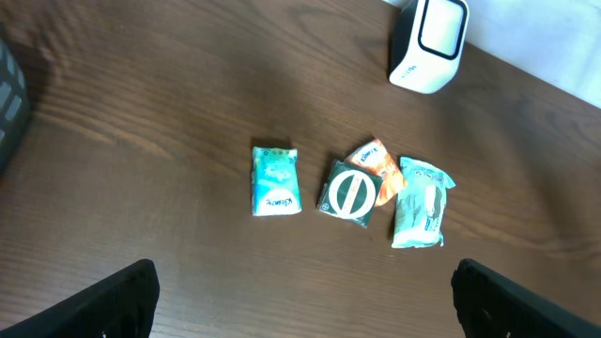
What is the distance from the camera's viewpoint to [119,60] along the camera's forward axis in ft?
1.099

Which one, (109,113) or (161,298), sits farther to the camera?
(109,113)

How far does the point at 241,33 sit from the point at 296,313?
350 mm

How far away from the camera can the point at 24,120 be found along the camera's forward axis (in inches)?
11.05

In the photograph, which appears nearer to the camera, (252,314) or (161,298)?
(161,298)

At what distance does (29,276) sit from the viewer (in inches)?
10.55

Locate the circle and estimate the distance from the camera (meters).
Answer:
[350, 192], 0.358 meters

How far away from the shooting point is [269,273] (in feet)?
1.120

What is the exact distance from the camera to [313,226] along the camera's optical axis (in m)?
0.371

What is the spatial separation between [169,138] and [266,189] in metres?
0.121

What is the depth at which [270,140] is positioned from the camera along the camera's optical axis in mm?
376

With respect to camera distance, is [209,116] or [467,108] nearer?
[209,116]

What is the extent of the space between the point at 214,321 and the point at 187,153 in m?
0.180

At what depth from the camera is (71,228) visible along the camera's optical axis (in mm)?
286

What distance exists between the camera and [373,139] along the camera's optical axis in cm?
43.2

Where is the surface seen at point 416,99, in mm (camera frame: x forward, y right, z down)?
(476, 177, -110)

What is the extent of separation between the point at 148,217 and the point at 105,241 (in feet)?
0.143

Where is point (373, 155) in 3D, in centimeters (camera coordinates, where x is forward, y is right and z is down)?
(39.1, 8.9, -1.8)
